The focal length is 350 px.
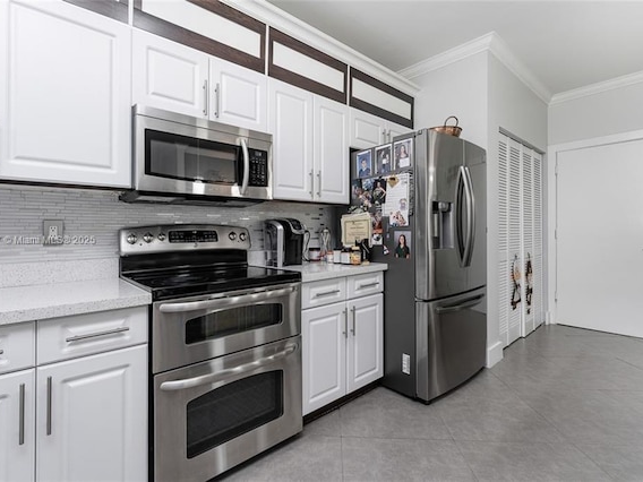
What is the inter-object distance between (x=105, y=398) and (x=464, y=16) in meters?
3.22

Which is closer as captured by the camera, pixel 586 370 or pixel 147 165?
pixel 147 165

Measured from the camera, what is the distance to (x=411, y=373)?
7.95ft

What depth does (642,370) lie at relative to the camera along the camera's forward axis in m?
2.98

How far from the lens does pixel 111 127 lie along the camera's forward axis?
1.57 metres

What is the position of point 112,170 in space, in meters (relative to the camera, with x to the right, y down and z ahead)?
(-0.96, -0.32, 1.58)

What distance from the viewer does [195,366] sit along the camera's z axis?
4.91 feet

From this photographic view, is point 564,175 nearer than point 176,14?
No

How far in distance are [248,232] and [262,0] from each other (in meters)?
1.41

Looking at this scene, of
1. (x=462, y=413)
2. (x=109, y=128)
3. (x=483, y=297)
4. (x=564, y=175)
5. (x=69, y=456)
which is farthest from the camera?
(x=564, y=175)

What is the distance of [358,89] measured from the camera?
2791 mm

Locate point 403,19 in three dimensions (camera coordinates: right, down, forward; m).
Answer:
(0.61, -1.65, 2.64)

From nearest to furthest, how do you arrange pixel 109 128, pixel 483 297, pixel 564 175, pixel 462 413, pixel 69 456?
1. pixel 69 456
2. pixel 109 128
3. pixel 462 413
4. pixel 483 297
5. pixel 564 175

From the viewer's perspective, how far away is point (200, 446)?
1539mm

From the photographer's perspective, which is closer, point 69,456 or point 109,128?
point 69,456

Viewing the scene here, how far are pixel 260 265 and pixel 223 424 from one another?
1113mm

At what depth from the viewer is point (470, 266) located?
8.74 feet

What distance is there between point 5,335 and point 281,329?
111 cm

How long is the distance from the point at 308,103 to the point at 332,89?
0.99 feet

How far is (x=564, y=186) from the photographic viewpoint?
4310 millimetres

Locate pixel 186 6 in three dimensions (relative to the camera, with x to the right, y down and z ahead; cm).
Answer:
(-71, -122, 181)

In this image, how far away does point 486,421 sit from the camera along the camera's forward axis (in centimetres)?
218

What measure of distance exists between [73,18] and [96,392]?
1526 millimetres
